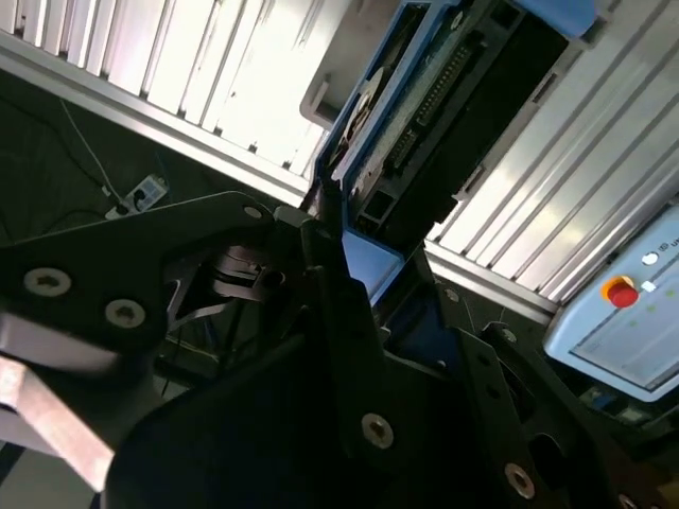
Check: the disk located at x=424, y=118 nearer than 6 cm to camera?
no
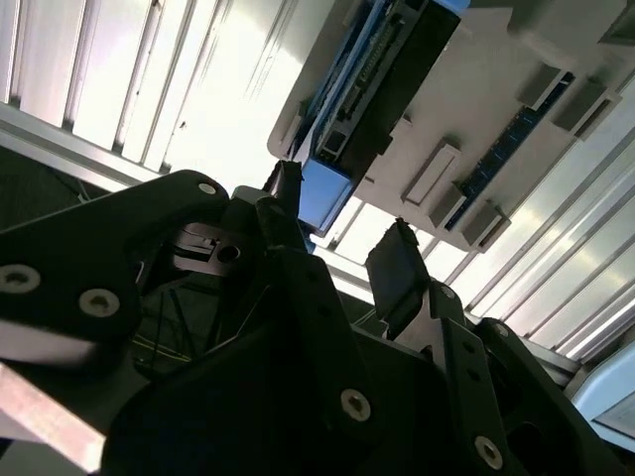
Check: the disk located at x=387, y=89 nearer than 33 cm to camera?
yes
